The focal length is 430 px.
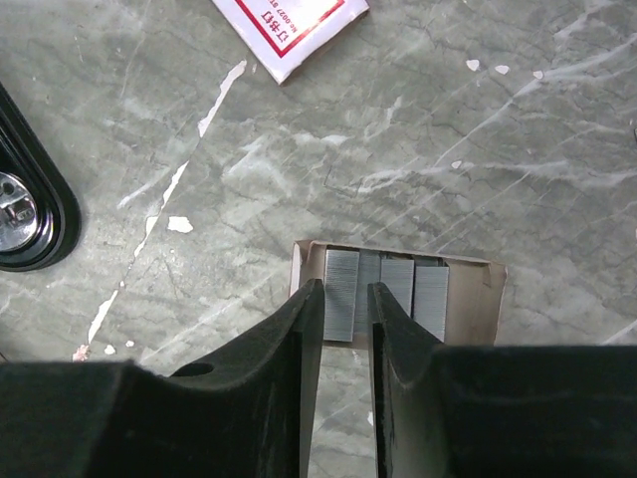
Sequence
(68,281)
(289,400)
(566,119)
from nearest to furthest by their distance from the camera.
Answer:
1. (289,400)
2. (566,119)
3. (68,281)

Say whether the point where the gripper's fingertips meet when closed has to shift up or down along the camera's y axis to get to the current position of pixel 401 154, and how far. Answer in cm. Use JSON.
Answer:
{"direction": "up", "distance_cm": 4.9}

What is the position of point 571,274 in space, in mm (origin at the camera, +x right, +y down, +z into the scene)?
(101, 14, 162)

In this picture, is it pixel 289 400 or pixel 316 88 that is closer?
pixel 289 400

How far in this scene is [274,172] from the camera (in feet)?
0.527

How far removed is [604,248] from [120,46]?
19.3 centimetres

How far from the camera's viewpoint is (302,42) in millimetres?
139

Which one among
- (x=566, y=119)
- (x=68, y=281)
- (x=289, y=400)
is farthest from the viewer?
(x=68, y=281)

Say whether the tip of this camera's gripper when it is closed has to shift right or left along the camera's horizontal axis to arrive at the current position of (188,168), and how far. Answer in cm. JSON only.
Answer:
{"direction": "left", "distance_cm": 5.6}

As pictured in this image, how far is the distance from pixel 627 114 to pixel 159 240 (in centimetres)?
18.1

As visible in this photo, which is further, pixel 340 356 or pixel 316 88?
pixel 340 356

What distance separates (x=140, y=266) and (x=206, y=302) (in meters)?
0.028

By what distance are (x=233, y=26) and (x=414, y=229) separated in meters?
0.093

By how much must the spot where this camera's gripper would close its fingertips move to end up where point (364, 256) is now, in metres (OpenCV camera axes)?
(0.008, -0.012, 0.010)

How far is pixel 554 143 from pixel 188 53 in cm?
13.5

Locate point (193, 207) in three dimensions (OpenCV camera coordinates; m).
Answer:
(-0.046, -0.012, 0.165)

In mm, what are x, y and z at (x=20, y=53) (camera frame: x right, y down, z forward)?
(-101, -63, 157)

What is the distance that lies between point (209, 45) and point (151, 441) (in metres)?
0.141

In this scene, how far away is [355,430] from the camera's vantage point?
0.183m

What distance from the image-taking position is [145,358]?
0.181m

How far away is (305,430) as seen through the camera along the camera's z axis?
0.371ft

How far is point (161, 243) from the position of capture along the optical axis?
169mm

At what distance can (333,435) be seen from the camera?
0.605 feet

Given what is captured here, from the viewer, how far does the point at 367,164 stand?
158 mm

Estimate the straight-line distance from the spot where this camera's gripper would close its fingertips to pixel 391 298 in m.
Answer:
0.032

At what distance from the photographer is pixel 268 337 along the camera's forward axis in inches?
3.78
